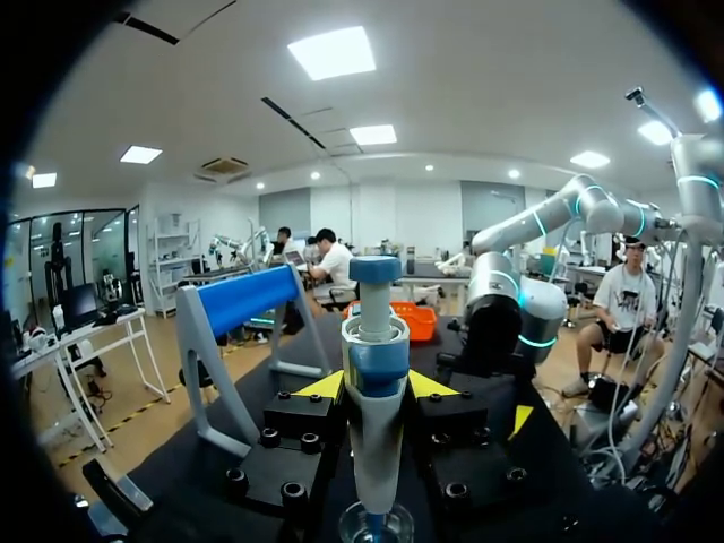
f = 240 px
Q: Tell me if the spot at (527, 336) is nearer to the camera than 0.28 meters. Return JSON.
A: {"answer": false}
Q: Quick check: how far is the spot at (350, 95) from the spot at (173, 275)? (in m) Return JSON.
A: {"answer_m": 4.1}
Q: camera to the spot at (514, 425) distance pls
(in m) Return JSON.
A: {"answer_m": 0.3}
